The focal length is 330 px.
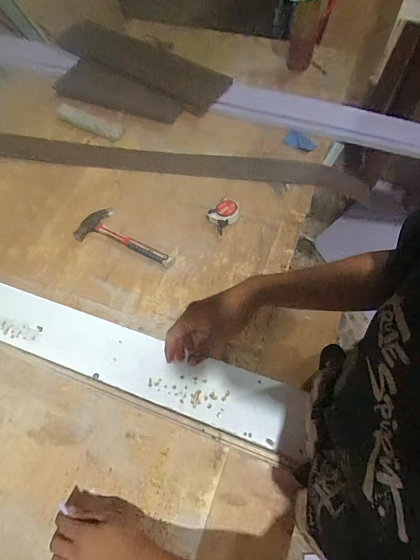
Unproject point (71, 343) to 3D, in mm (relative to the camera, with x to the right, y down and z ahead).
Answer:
(-295, 135, 697)

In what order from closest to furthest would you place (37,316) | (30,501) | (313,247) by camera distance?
(30,501), (37,316), (313,247)

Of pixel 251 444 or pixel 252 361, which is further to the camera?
pixel 252 361

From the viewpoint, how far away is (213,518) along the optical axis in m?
0.552

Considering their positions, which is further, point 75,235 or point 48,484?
point 75,235

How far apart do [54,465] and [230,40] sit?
1312 mm

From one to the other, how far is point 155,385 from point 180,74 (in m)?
0.925

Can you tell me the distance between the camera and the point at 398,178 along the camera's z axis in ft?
4.508

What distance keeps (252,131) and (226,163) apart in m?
0.144

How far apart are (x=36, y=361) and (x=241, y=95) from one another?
95.5cm

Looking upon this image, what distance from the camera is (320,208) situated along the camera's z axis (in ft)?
5.312

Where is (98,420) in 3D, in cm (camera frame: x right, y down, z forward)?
(-22.0, 27.7, 64.7)

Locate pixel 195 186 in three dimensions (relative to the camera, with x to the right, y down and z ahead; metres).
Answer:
(-0.040, -0.259, 0.914)

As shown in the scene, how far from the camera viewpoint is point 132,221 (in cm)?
87.2

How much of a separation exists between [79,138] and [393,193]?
1.284 m

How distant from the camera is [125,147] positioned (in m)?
1.018

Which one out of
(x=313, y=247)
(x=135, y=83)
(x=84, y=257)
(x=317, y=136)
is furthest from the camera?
(x=313, y=247)

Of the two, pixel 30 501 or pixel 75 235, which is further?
pixel 75 235

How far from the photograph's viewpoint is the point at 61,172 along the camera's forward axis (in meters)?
0.967

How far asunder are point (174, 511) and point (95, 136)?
998 millimetres

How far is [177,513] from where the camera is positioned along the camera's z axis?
56.0 centimetres

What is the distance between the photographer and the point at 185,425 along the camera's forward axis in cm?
58.1

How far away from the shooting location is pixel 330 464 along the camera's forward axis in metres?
0.362
